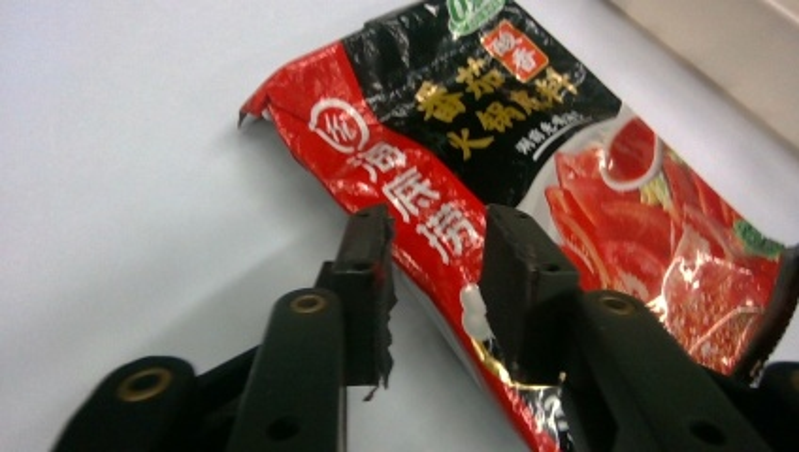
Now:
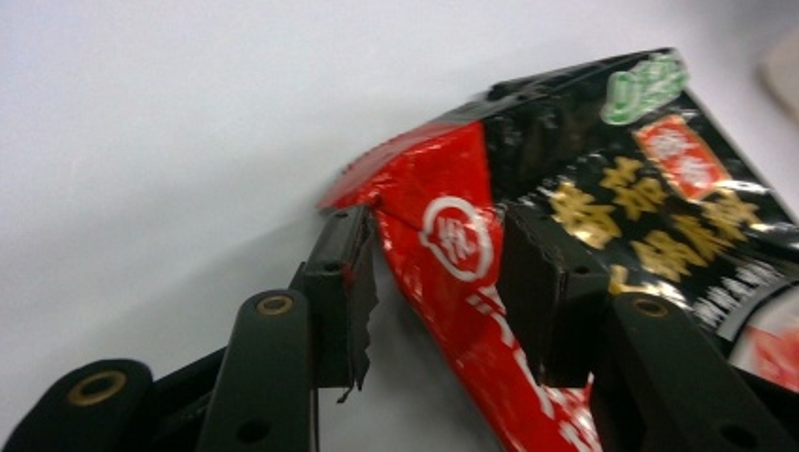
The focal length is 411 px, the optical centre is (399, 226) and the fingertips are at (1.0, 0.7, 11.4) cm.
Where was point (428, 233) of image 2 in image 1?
[315, 124]
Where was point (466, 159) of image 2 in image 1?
[337, 69]
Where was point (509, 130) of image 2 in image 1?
[368, 46]
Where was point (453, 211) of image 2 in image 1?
[334, 110]
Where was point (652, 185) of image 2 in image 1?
[495, 75]
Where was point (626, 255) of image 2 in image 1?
[470, 122]
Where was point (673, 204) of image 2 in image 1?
[509, 84]
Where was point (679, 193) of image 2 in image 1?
[513, 76]
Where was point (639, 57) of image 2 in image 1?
out of view
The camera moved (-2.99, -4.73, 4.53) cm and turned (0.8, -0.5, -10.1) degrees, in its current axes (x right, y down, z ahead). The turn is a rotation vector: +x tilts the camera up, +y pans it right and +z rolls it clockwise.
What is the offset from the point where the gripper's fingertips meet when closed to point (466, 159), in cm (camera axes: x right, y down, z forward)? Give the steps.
Match in image 1: (337, 69)
Lens distortion: small
With the camera's turn undone = (337, 69) rotated by (-0.8, 0.5, 10.1) degrees = (369, 68)
Parallax in x = 369 - 466 = -97 px
Pixels from centre = 369 - 399 = -30 px
Depth = (focal length * move right - pixels from centre * move ahead) / parallax = (411 * (-2.99) - (-30) * 4.53) / (-97) = (-1228.89 - (-135.9)) / (-97) = -1092.99 / (-97) = 11.3 cm
Right of the camera = (x - centre x) * depth / focal length = (466 - 399) * 11.3 / 411 = 1.8 cm
Down from the camera = (y - centre y) * depth / focal length = (159 - 226) * 11.3 / 411 = -1.8 cm
From the fingertips = (right, down, depth) - fingertips = (1.8, -1.8, 11.3) - (1.0, 0.7, 11.4) = (0.8, -2.5, -0.1) cm
Between the fingers? no
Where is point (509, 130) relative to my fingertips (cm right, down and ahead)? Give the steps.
Match in image 1: (368, 46)
Lens distortion: small
With the camera's turn undone = (368, 46) rotated by (-0.8, 0.5, 10.1) degrees = (403, 51)
Parallax in x = 403 - 509 = -106 px
Pixels from centre = 403 - 399 = 4 px
Depth = (focal length * move right - pixels from centre * move ahead) / parallax = (411 * (-2.99) - 4 * 4.53) / (-106) = (-1228.89 - 18.12) / (-106) = -1247.01 / (-106) = 11.8 cm
Right of the camera = (x - centre x) * depth / focal length = (509 - 399) * 11.8 / 411 = 3.2 cm
Down from the camera = (y - centre y) * depth / focal length = (130 - 226) * 11.8 / 411 = -2.8 cm
From the fingertips = (right, down, depth) - fingertips = (3.2, -2.8, 11.8) - (1.0, 0.7, 11.4) = (2.2, -3.5, 0.4) cm
Between the fingers? no
